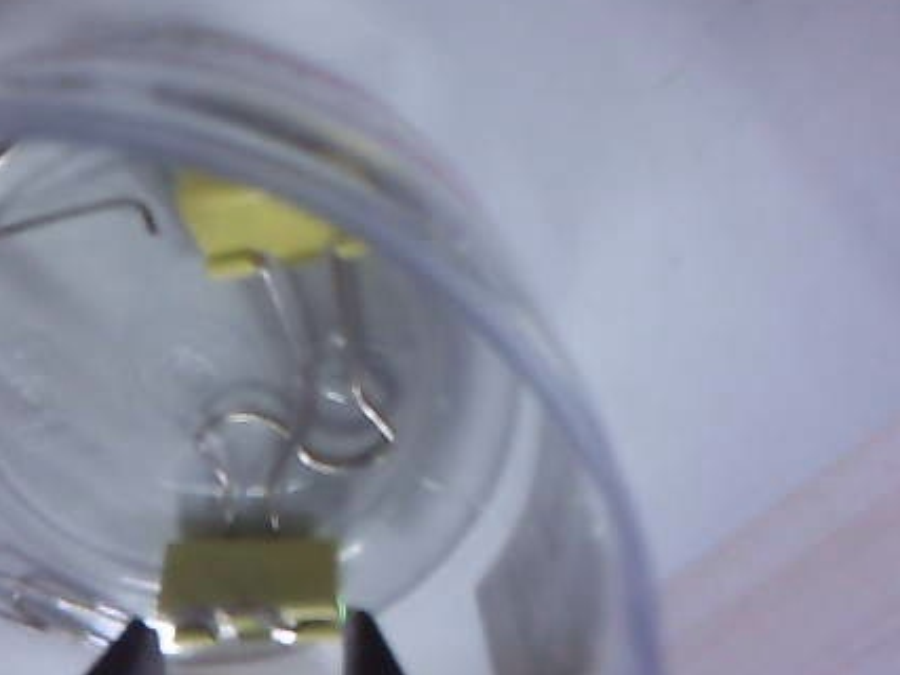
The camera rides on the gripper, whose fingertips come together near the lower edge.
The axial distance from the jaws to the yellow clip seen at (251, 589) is 4 cm.
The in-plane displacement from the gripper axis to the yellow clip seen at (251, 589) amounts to 1 cm left and 3 cm down.
